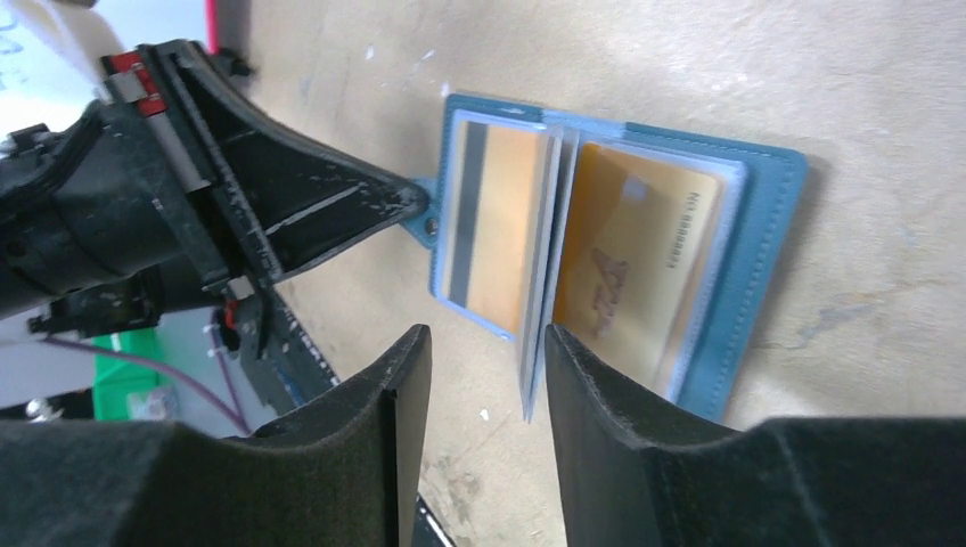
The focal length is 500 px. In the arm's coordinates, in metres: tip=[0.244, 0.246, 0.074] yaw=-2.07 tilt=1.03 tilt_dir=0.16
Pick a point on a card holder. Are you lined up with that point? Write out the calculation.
Card holder: pixel (682, 199)
Where the gripper would land if lowered vertically: (592, 306)
Offset right in the image ≈ 0.034 m
Offset up in the image ≈ 0.039 m
Image right, in the arm's axes = (cos(yaw), sin(yaw)) = (cos(-2.07), sin(-2.07)) = (-0.479, -0.878)
Image up, in the arm's axes = (-sin(yaw), cos(yaw)) = (0.878, -0.479)
Move = offset right × image right + offset up × image up = 0.034 × (-0.479, -0.878) + 0.039 × (0.878, -0.479) = (0.018, -0.049) m
New position = tip + move = (0.244, 0.246) + (0.018, -0.049) = (0.262, 0.197) m
Length of the move = √(0.018² + (-0.049)²) = 0.052 m
Lined up (within 0.02 m)? 0.052 ≥ 0.02, so no
